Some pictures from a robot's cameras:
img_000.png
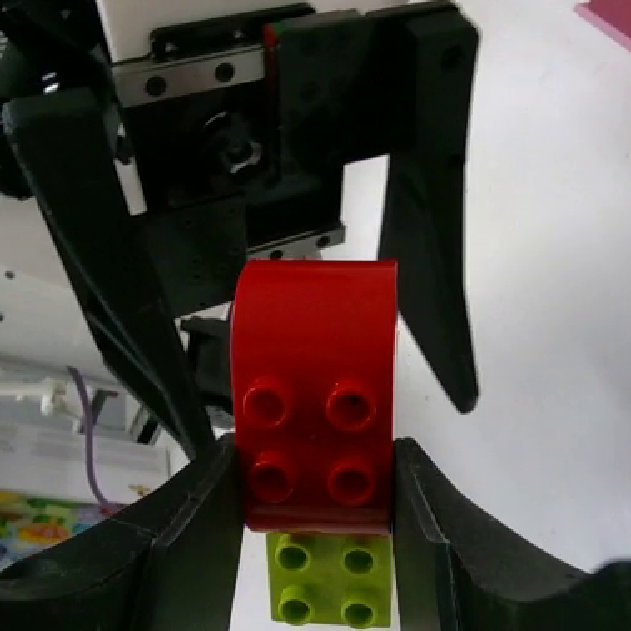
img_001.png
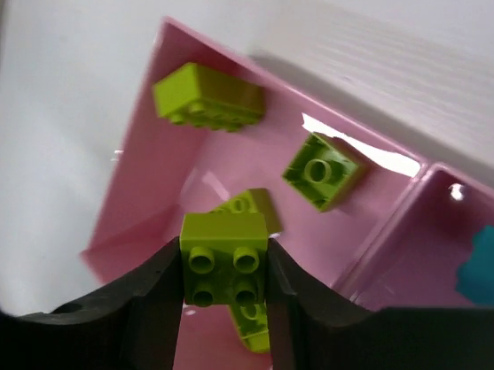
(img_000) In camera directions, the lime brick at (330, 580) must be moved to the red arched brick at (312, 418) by 0 cm to the left, 4 cm up and 3 cm back.
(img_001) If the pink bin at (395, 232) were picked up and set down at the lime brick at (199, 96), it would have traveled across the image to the left.
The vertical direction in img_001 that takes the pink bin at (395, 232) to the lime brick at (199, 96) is up.
